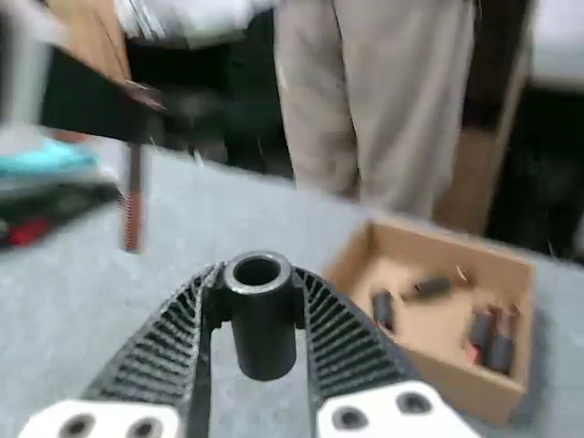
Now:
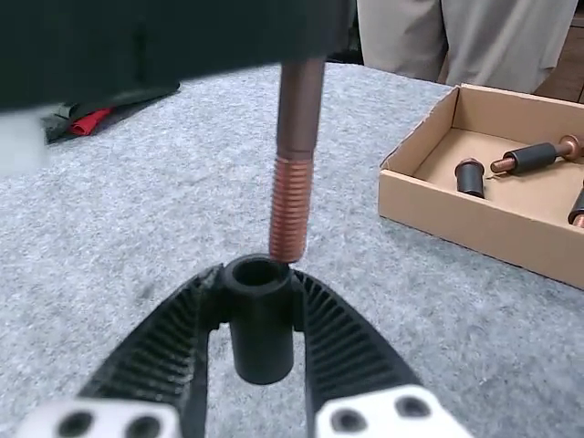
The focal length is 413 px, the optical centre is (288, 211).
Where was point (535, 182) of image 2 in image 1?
[435, 310]
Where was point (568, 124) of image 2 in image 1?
[460, 260]
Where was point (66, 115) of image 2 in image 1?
[3, 229]
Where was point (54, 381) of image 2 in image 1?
out of view
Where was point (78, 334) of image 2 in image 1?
out of view
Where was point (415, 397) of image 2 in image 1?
on the gripper
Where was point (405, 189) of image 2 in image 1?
hidden
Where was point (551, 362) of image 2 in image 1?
out of view
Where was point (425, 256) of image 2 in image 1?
hidden
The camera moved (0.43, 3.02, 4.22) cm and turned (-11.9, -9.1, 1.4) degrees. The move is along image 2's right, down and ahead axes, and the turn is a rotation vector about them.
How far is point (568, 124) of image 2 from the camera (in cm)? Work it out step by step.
In image 1: (460, 260)
Lens distortion: small
Corrected for the turn = (460, 260) rotated by (11.9, 9.1, -1.4) degrees = (543, 169)
Parallax in y = 169 − 124 = 45 px
Pixels from centre = 169 − 211 = -42 px
Depth = (focal length × move down − pixels from centre × move ahead) ÷ parallax = (413 × 3.02 − (-42) × 4.22) ÷ 45 = (1247.26 − (-177.24)) ÷ 45 = 1424.5 ÷ 45 = 31.7 cm
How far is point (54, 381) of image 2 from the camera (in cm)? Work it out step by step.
In image 1: out of view, so can't triangulate
Estimated depth ≈ 24.1 cm
